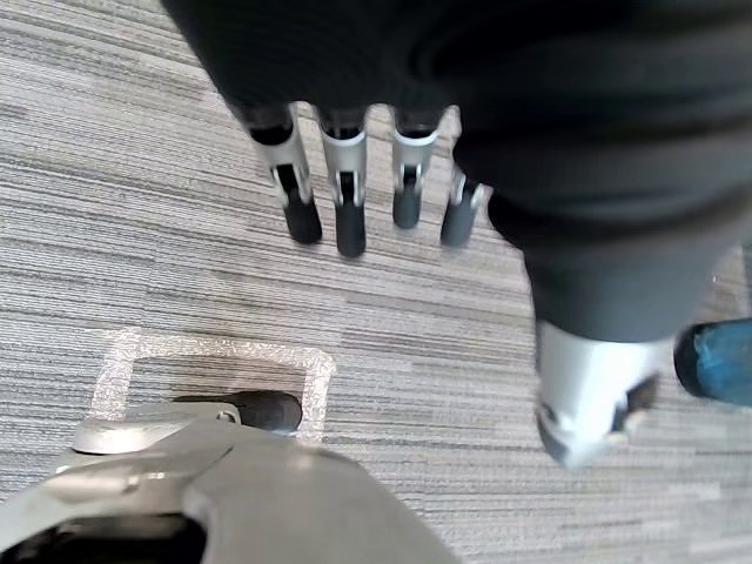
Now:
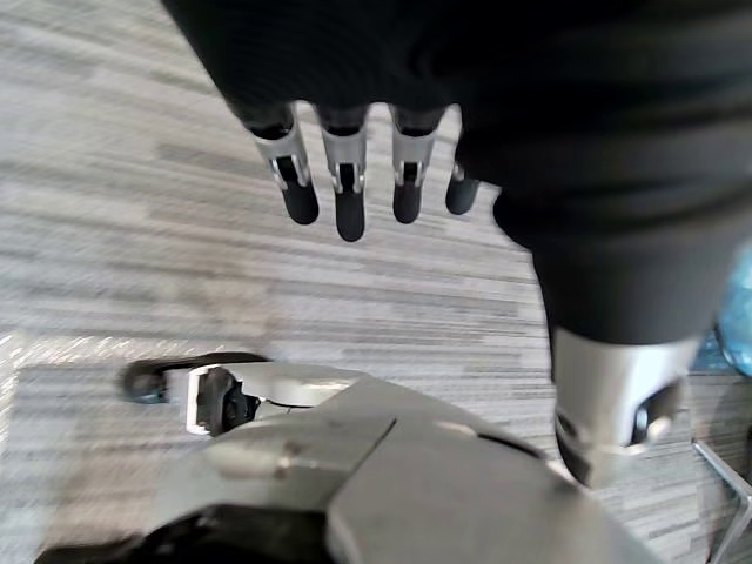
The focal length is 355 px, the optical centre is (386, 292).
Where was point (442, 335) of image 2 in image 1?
[514, 353]
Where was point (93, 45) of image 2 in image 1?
hidden
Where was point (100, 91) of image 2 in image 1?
[223, 124]
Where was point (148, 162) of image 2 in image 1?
[260, 187]
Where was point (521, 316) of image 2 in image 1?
hidden
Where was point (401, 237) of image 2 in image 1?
[477, 256]
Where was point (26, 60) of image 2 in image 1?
[162, 96]
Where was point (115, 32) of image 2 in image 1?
hidden
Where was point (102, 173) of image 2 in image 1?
[224, 196]
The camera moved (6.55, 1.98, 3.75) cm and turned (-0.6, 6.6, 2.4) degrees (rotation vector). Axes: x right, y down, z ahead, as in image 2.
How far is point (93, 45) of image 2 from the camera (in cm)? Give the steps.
In image 1: hidden, so can't triangulate
Depth ≈ 50.7 cm
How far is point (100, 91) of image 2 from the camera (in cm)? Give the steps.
In image 1: (223, 124)
Lens distortion: small
Corrected for the turn = (223, 124) rotated by (0.6, -6.6, -2.4) degrees = (162, 117)
Disparity in x = 162 - 100 = 62 px
Pixels from centre = 162 - 386 = -224 px
Depth = (focal length × move right - pixels from centre × move ahead) / disparity = (355 × 6.55 - (-224) × 3.75) / 62 = (2325.25 - (-840)) / 62 = 3165.25 / 62 = 51.1 cm
